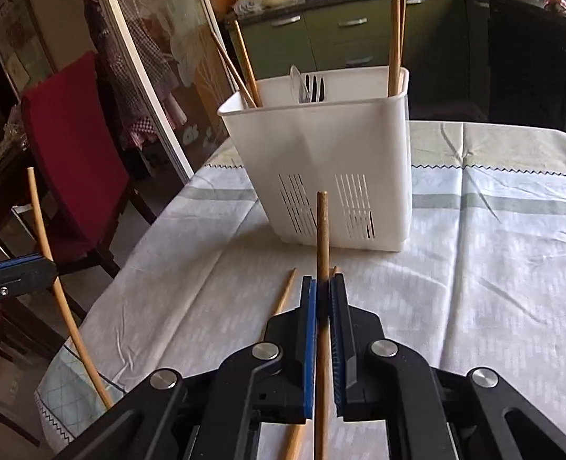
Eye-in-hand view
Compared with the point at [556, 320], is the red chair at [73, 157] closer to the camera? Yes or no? No.
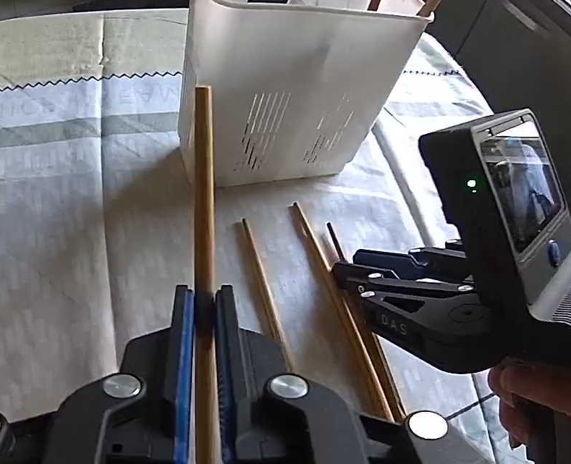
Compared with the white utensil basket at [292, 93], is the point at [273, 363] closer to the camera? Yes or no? Yes.
